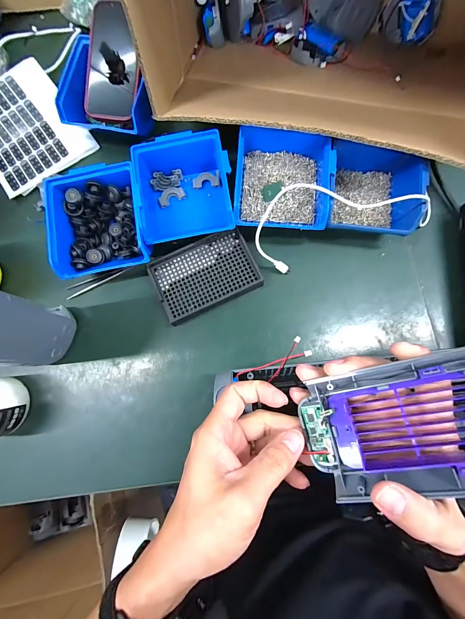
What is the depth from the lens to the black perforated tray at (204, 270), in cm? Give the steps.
Opposite edges: (158, 295), (251, 254)
Physical span across the view ≈ 13.7 cm
Apparent span = √((251 - 158)² + (295 - 254)²) = 102 px
Focal length ≈ 270 px
Depth = focal length · physical span / apparent span = 270 · 13.7 / 102 = 36.3 cm
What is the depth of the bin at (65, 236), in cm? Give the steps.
Opposite edges: (80, 167), (100, 271)
Physical span across the view ≈ 14.3 cm
Apparent span = √((100 - 80)² + (271 - 167)²) = 106 px
Depth = focal length · physical span / apparent span = 270 · 14.3 / 106 = 36.4 cm
